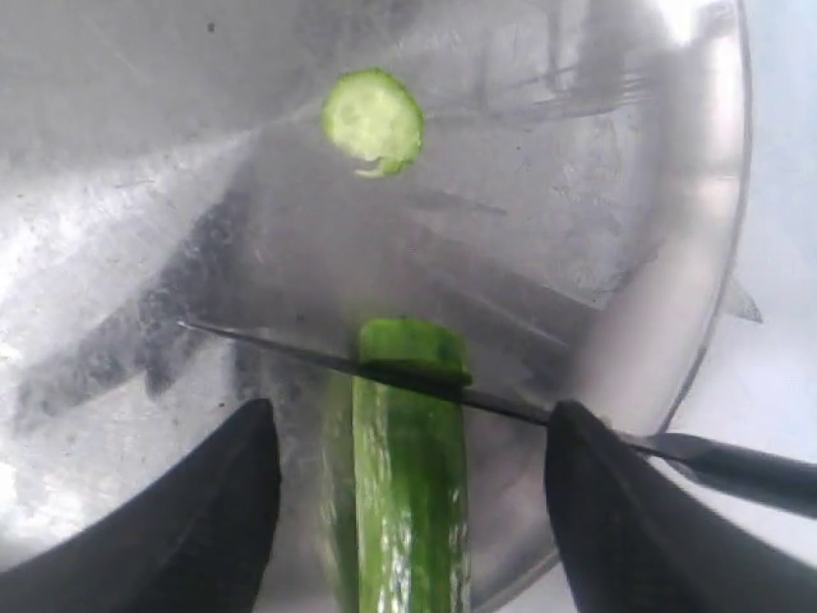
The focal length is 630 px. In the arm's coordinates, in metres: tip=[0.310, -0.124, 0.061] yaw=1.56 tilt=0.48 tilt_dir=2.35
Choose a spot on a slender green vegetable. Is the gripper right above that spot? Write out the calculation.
Slender green vegetable: at (409, 485)
Spot straight below the gripper: (412, 443)
Offset right in the picture: about -0.001 m
Offset up in the picture: about -0.008 m
Picture right, in the arm's axes = (cos(yaw), sin(yaw)) = (cos(1.56), sin(1.56)) = (0.011, 1.000)
Picture up, in the arm's axes = (-sin(yaw), cos(yaw)) = (-1.000, 0.011)
Move = offset right * picture right + offset up * picture up = -0.001 * (0.011, 1.000) + (-0.008) * (-1.000, 0.011) = (0.008, -0.001) m
Goal = tip + move = (0.310, -0.124) + (0.008, -0.001) = (0.318, -0.125) m
Distance to move = sqrt(0.008^2 + (-0.001)^2) = 0.008 m
Lined up (within 0.02 m)? 0.008 < 0.02, so yes
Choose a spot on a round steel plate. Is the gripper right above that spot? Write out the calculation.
Round steel plate: at (637, 192)
Spot straight below the gripper: (412, 443)
Offset right in the picture: about 0.081 m
Offset up in the picture: about 0.055 m
Picture right, in the arm's axes = (cos(yaw), sin(yaw)) = (cos(1.56), sin(1.56)) = (0.011, 1.000)
Picture up, in the arm's axes = (-sin(yaw), cos(yaw)) = (-1.000, 0.011)
Move = offset right * picture right + offset up * picture up = 0.081 * (0.011, 1.000) + 0.055 * (-1.000, 0.011) = (-0.054, 0.082) m
Goal = tip + move = (0.310, -0.124) + (-0.054, 0.082) = (0.256, -0.042) m
Distance to move = sqrt((-0.054)^2 + 0.082^2) = 0.098 m
Lined up (within 0.02 m)? 0.098 >= 0.02, so no
